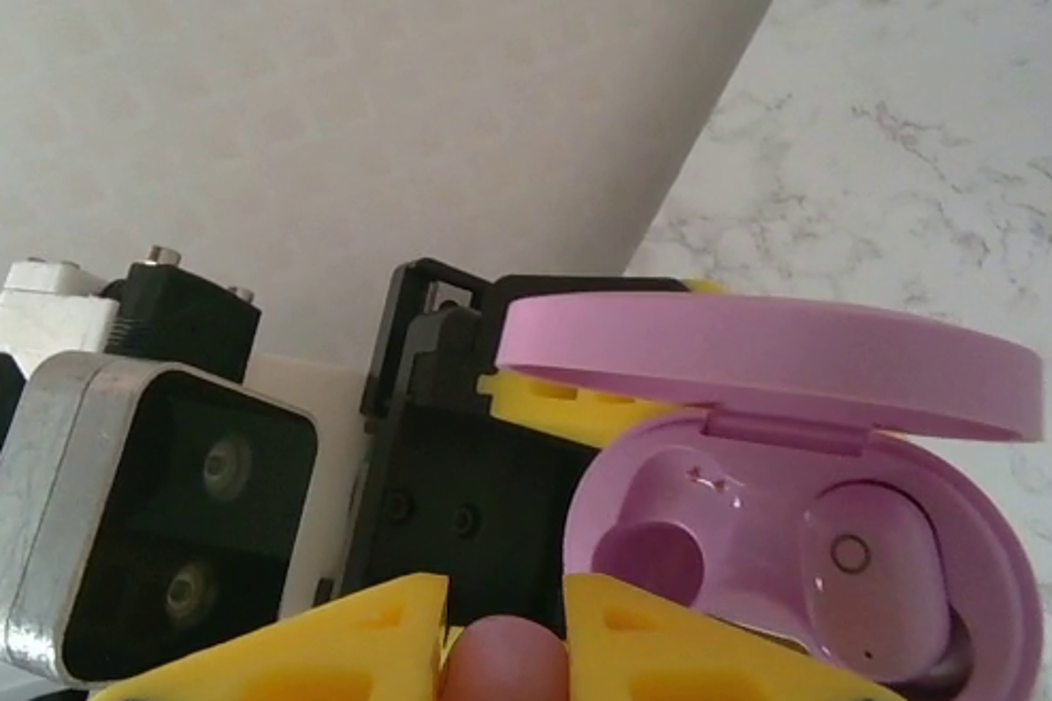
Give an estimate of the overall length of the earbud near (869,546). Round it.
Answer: Best guess, 2 cm.
